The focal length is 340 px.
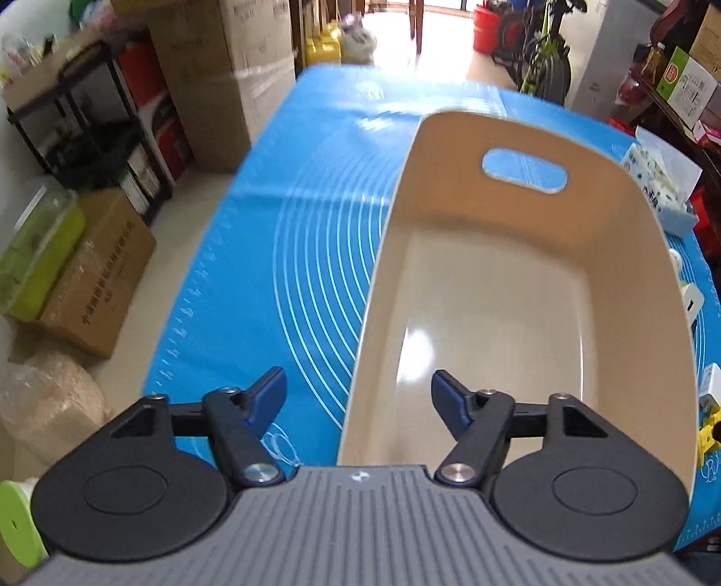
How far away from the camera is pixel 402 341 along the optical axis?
0.260 meters

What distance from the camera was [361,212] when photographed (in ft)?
1.089

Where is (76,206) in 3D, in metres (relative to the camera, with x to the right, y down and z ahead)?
(-0.674, -0.209, 0.569)

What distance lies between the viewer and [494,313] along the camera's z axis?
27.7 cm

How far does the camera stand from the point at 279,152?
1.255 ft

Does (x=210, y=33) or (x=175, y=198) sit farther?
(x=175, y=198)

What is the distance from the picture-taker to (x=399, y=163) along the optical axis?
369 mm

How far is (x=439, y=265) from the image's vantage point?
0.980 feet

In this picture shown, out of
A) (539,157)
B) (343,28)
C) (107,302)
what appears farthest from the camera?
(343,28)

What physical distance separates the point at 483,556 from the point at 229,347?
25.9 centimetres

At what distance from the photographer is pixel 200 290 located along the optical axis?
0.290 metres

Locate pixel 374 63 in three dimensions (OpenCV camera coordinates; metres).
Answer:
(0.073, -1.196, 1.448)

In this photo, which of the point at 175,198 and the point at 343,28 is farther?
the point at 343,28

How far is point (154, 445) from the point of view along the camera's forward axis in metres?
0.059

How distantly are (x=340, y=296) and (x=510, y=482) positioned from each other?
240 millimetres

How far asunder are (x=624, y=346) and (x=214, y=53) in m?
0.975

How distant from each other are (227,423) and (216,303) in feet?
0.753

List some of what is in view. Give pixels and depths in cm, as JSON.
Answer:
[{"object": "shelf", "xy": [90, 135], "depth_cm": 61.8}, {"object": "blue mat", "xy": [288, 270], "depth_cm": 29.9}, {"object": "empty beige bin", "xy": [639, 252], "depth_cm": 20.2}]
